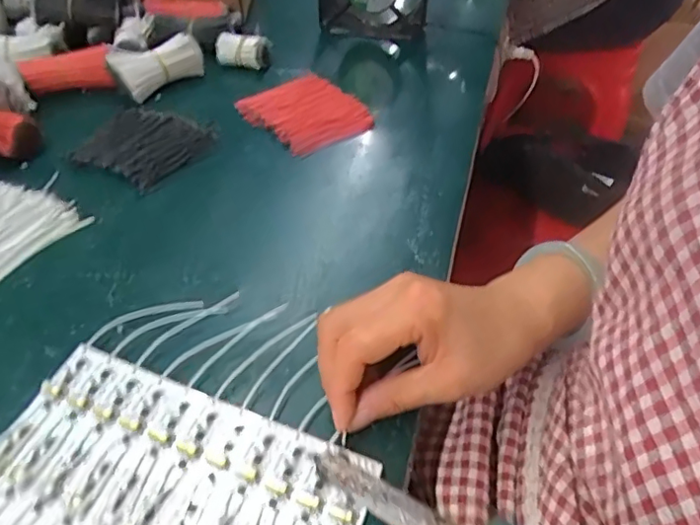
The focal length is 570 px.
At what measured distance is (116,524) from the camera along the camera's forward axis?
282 mm

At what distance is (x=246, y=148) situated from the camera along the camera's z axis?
19.97 inches

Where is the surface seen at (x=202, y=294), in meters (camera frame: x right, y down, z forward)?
(-0.101, 0.022, 0.394)

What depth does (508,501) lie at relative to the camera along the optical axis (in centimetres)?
33.1

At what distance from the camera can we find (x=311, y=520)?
0.932ft

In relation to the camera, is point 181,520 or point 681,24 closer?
point 181,520

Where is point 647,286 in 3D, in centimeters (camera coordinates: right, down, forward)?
(12.5, 1.0, 24.1)

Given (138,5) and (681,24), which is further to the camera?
(681,24)

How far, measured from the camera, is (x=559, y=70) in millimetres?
1269

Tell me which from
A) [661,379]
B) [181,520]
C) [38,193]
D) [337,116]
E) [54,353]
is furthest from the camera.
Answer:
[337,116]

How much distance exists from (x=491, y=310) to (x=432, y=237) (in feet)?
0.432

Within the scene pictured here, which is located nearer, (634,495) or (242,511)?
(634,495)

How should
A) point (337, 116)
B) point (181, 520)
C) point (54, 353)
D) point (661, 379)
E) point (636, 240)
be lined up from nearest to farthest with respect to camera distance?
point (661, 379) → point (636, 240) → point (181, 520) → point (54, 353) → point (337, 116)

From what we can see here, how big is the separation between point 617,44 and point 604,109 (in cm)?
13.9

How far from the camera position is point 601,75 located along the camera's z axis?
4.235ft

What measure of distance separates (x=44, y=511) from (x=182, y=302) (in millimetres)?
143

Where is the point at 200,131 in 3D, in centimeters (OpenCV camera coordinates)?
(-13.5, -11.8, 52.0)

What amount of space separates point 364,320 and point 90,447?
16.4cm

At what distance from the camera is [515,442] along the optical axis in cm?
35.5

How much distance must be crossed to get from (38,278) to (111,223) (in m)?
0.070

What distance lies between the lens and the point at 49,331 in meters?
0.370

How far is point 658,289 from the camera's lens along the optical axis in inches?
9.11

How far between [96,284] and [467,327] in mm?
258
